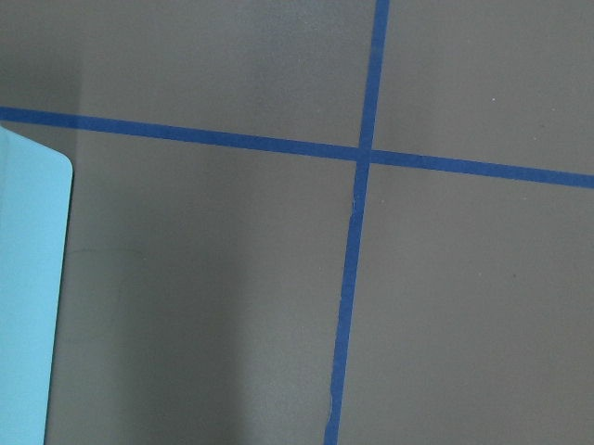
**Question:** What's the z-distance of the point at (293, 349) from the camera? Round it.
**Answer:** Around 13 inches

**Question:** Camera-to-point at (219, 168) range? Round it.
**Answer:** Around 13 inches

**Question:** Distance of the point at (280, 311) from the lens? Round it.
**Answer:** Around 13 inches

